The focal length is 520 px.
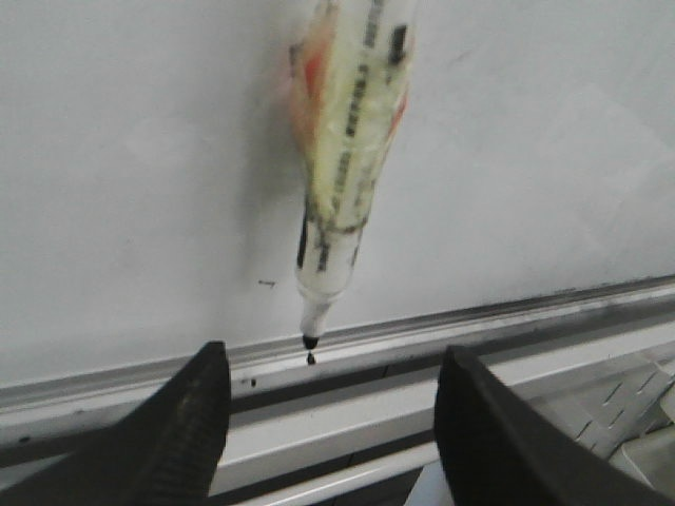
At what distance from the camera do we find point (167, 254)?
137 millimetres

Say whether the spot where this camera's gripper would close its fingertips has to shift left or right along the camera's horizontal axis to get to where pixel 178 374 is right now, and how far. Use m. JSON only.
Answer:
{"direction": "left", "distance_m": 0.028}

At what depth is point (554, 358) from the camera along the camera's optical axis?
11.17 inches

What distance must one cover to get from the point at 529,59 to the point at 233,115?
3.43 inches

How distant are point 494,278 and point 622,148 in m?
0.068

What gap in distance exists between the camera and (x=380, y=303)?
0.188 metres

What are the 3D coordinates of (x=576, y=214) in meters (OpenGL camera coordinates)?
(0.095, 0.007, -0.208)

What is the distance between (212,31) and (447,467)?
3.99 inches

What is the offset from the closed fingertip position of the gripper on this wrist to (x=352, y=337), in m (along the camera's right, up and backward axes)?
(0.006, -0.006, -0.076)

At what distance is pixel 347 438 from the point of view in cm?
22.8

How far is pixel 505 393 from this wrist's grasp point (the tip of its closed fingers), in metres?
0.039

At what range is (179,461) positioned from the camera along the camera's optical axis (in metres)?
0.077

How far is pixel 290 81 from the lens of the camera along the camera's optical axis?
0.123 meters

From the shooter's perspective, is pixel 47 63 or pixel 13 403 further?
pixel 13 403

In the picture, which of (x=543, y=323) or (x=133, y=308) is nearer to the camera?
(x=133, y=308)

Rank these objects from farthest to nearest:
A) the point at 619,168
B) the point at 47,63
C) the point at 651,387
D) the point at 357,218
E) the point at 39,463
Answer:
the point at 651,387, the point at 619,168, the point at 39,463, the point at 357,218, the point at 47,63

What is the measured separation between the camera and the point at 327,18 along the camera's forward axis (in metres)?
0.110

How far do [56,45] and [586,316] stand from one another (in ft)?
0.817

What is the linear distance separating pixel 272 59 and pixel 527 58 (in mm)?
76

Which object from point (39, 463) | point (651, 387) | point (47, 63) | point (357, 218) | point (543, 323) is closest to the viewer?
point (47, 63)

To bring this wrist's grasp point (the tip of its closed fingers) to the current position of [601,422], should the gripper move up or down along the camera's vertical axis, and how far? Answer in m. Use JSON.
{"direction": "down", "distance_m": 0.113}

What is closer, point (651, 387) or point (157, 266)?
point (157, 266)

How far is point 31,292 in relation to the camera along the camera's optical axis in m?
0.127

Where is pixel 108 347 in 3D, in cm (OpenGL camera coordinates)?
(-6.5, -3.2, -14.7)

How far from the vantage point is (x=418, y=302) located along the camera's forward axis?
7.78 inches

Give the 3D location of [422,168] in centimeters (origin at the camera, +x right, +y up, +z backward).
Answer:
(2.5, 1.9, -15.7)

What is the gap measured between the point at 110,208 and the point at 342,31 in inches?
2.64
